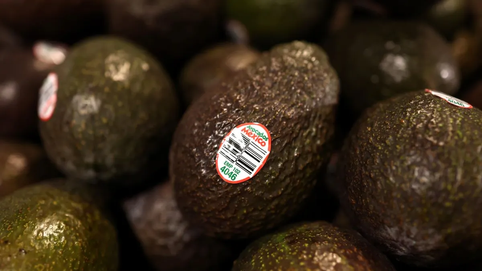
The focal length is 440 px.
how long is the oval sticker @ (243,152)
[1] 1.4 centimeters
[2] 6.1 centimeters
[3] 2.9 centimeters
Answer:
[3]
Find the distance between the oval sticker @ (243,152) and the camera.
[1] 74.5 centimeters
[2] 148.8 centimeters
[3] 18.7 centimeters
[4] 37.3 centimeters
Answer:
[3]
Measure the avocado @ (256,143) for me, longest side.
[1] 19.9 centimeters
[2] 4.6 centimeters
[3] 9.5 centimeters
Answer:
[3]
